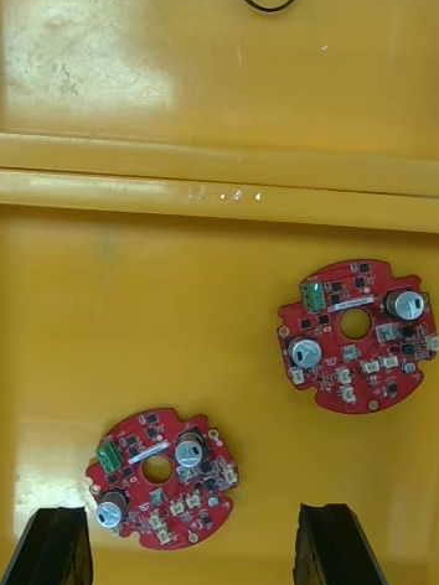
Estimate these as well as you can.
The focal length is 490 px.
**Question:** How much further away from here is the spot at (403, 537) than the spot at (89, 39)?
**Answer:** About 7.7 cm.

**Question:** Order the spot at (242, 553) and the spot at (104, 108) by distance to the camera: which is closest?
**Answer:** The spot at (104, 108).

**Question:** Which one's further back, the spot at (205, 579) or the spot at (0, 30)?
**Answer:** The spot at (205, 579).

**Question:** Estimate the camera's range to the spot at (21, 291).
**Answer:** About 28.2 cm.

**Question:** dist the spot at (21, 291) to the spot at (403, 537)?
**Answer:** About 29.7 cm.

